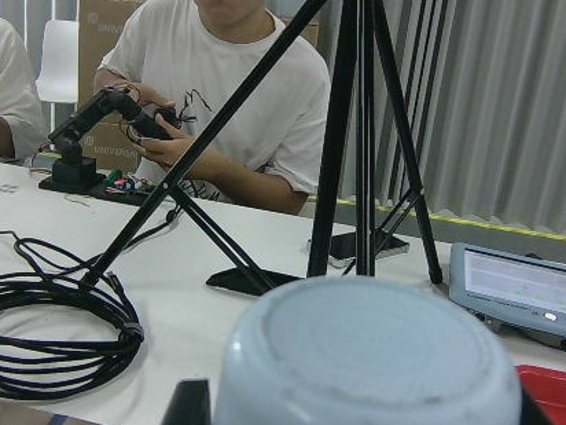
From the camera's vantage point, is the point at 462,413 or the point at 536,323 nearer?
the point at 462,413

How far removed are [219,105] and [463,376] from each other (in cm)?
126.2

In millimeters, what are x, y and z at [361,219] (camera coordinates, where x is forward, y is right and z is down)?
(535, 66, 6)

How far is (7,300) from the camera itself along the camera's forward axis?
0.751 m

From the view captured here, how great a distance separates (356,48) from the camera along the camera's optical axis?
0.617 metres

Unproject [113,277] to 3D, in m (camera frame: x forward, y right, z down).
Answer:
(0.761, -0.199, 0.075)

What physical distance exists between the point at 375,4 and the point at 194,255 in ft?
1.616

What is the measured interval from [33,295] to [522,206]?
301.0 centimetres

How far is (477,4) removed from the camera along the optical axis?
3.056m

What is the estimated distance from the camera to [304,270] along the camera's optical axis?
0.936 m

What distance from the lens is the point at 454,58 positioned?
3.158 meters

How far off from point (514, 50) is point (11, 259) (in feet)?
9.233

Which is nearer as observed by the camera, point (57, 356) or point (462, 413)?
point (462, 413)

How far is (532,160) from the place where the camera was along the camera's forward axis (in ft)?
10.649

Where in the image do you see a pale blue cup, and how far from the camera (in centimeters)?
[366,396], 11.1 centimeters

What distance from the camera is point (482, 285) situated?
0.875 m

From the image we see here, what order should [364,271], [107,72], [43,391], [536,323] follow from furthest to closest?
[107,72] → [536,323] → [43,391] → [364,271]

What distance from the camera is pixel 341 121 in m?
0.651
